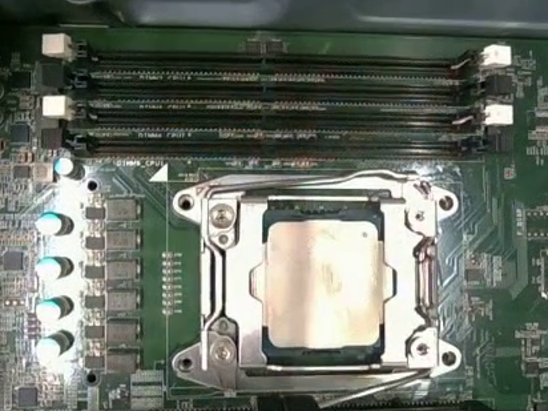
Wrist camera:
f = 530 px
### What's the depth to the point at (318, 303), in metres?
The distance from the camera to the point at (318, 303) comes out to 0.180 meters.

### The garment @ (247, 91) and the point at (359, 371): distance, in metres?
I don't see the garment anywhere in the frame.

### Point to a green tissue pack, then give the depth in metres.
No green tissue pack in view, so I can't say.

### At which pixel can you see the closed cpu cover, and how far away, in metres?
(226, 287), 0.178 meters

